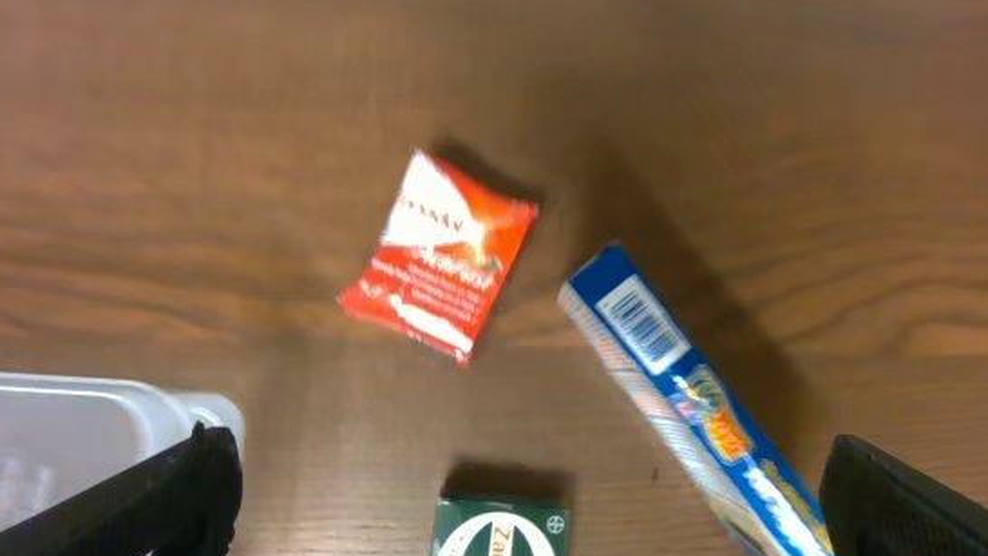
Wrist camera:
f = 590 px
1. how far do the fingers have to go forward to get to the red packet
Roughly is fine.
179 mm
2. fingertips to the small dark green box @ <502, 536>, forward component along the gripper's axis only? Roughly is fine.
123 mm
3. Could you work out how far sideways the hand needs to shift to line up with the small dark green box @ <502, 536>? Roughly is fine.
Left: 14 mm
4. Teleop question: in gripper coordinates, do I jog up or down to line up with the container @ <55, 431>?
Down
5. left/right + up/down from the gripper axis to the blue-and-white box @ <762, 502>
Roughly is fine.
Right: 82 mm; down: 92 mm
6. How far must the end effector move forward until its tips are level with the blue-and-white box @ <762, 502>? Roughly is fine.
83 mm
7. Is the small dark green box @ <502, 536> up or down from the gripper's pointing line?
Down
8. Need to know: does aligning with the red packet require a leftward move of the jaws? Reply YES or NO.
YES
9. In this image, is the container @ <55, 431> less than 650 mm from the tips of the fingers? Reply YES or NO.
YES
